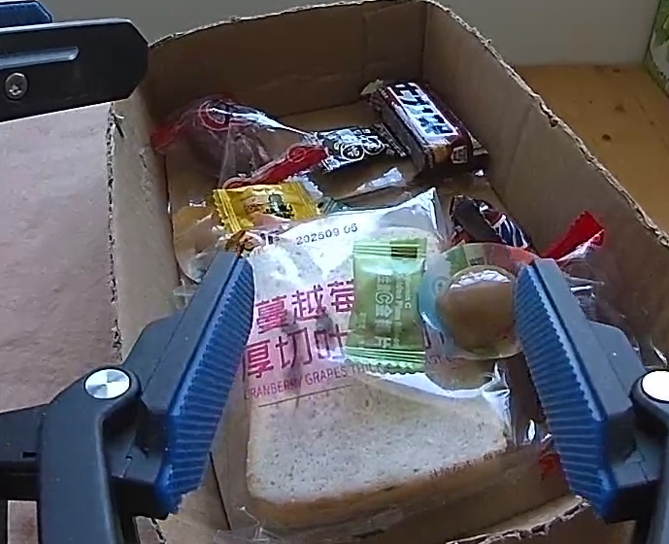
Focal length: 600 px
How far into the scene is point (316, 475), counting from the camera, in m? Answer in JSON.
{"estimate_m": 0.172}
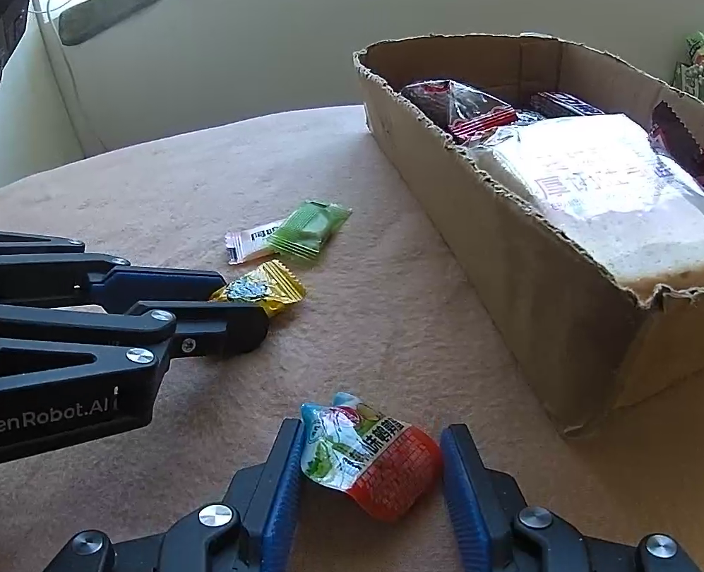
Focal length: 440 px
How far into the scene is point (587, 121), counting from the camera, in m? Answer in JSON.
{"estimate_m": 0.173}
